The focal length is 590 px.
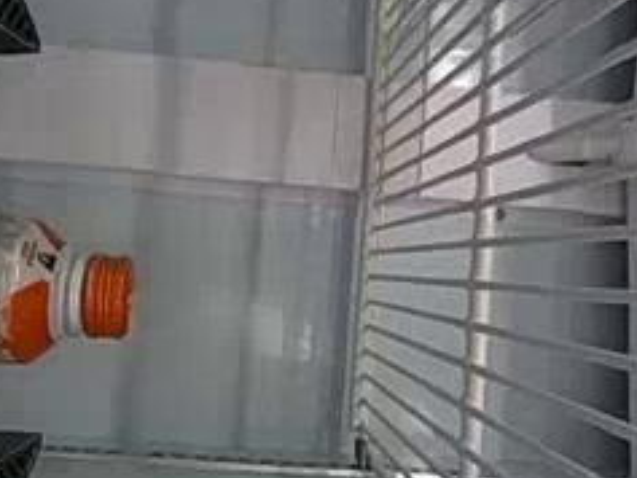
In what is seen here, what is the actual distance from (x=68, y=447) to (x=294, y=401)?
0.157 metres

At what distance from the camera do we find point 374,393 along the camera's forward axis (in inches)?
15.89

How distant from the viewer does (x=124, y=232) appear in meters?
0.402

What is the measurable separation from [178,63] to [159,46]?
0.025 m

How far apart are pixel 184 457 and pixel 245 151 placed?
0.210 meters

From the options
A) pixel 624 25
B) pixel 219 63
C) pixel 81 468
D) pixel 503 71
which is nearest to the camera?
pixel 503 71

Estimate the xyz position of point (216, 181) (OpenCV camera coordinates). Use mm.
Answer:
(-74, -41, 411)

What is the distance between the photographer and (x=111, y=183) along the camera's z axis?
0.400 m

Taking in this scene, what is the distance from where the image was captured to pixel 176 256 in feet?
1.344

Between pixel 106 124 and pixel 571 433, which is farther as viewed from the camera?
pixel 571 433

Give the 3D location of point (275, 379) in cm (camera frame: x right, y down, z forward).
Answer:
(-3.2, 10.2, 42.0)

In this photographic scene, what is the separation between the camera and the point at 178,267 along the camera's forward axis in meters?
0.410

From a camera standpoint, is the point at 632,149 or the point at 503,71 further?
the point at 632,149

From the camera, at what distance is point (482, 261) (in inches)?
9.87

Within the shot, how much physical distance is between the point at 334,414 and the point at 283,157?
0.623 feet

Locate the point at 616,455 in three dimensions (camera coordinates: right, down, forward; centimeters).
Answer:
(21.9, 16.0, 45.4)

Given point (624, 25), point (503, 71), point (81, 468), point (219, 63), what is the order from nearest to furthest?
point (503, 71) → point (81, 468) → point (219, 63) → point (624, 25)

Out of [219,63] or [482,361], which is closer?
[482,361]

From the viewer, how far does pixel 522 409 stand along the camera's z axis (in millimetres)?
455

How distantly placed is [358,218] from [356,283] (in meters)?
0.047

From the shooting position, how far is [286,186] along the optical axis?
0.422 metres

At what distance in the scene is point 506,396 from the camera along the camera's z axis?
455 mm

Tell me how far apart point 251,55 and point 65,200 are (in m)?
0.171
